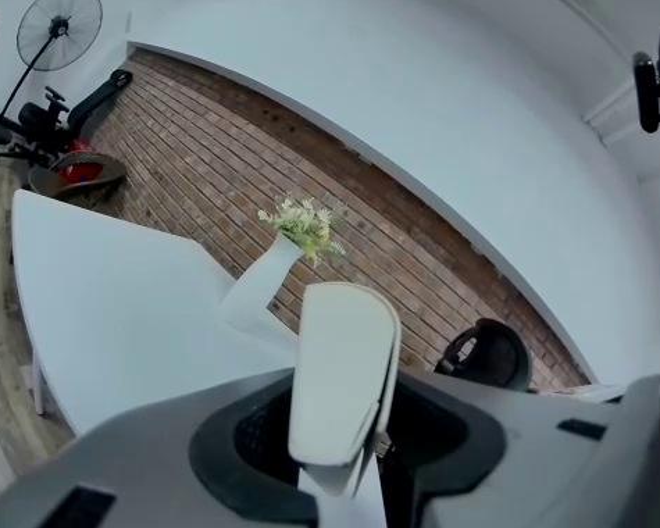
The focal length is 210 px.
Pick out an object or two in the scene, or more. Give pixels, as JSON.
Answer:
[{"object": "case", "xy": [345, 367]}]

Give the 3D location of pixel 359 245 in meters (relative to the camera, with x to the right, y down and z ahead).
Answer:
(0.116, -0.075, 0.825)

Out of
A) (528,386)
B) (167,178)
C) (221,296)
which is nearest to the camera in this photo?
(528,386)

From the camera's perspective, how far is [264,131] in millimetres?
895

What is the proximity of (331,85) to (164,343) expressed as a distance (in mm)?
1040

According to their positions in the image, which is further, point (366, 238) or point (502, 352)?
point (366, 238)

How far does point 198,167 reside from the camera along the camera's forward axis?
90.5cm

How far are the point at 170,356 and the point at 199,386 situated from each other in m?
0.063

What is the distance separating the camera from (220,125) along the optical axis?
91.8 cm

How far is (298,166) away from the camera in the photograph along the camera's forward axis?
0.868m

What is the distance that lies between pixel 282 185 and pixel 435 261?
72.1 cm

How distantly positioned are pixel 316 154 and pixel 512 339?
95.6cm

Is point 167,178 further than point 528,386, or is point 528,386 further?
point 167,178

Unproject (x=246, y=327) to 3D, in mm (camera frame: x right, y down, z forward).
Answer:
(-201, 152, 481)

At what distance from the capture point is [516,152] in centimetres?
67.6

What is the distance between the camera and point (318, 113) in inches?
28.95

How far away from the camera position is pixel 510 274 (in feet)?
2.279

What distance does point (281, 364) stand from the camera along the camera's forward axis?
46.2 centimetres
